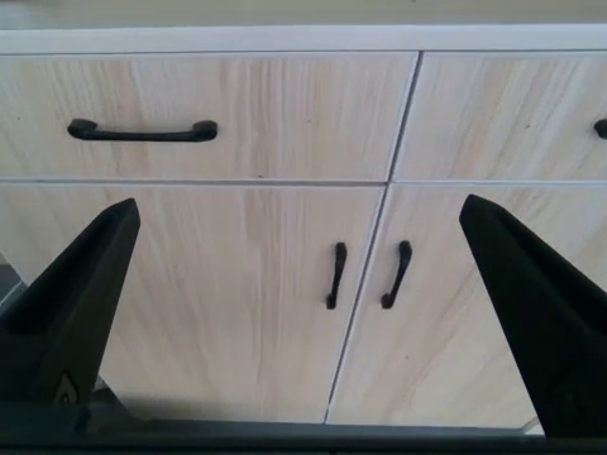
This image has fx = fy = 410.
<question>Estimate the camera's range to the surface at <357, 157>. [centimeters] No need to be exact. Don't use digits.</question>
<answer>thirty-nine centimetres</answer>
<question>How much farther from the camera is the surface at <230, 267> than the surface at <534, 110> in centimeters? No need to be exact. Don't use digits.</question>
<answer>sixteen centimetres</answer>
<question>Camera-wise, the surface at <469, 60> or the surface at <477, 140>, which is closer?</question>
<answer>the surface at <469, 60></answer>
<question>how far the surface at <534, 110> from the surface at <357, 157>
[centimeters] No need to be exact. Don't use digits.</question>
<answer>fifteen centimetres</answer>
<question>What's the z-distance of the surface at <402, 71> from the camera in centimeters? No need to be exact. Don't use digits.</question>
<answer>thirty-three centimetres</answer>
